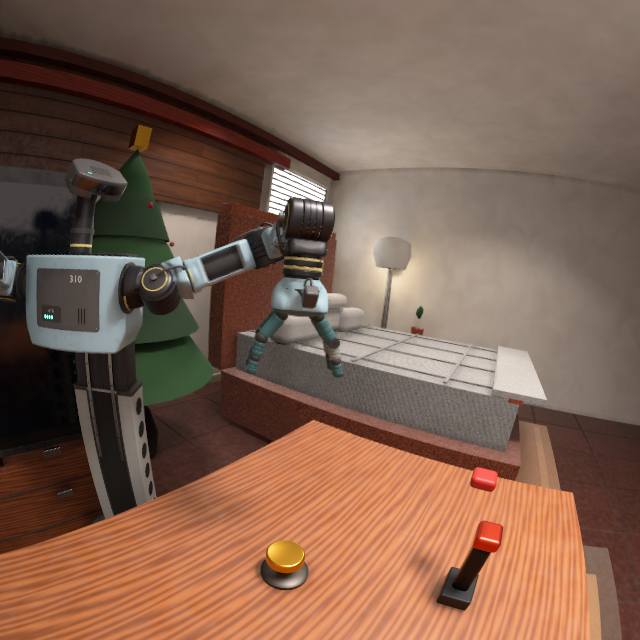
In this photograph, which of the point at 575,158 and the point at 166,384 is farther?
the point at 575,158

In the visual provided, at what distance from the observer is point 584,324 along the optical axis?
9.616 ft

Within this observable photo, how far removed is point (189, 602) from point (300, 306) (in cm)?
52.7

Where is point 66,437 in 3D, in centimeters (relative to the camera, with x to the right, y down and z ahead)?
(-106.8, 49.5, 96.8)

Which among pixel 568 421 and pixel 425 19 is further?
pixel 568 421

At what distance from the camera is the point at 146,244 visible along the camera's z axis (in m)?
1.481

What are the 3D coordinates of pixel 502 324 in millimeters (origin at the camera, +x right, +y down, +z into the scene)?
(2303, 57, 3540)

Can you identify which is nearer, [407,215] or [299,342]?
[299,342]

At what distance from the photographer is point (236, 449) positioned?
211.4 cm

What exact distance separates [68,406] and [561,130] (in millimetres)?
4042

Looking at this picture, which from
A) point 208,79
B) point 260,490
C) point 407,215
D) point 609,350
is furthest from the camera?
point 407,215

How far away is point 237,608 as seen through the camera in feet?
1.150

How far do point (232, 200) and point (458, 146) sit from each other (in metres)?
2.632

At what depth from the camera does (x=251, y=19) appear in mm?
1368

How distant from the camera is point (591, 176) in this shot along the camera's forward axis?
2571mm

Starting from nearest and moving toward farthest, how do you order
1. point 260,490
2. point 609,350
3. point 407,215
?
point 260,490 → point 609,350 → point 407,215

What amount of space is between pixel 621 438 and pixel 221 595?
408.8cm

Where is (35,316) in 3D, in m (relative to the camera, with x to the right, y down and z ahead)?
(-0.700, -0.009, 0.557)

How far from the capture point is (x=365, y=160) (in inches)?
158.12

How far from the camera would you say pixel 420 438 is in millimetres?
1642

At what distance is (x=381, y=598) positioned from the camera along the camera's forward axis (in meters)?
0.395

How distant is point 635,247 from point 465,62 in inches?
123.20

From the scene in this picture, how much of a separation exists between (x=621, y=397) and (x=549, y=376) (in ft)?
3.730
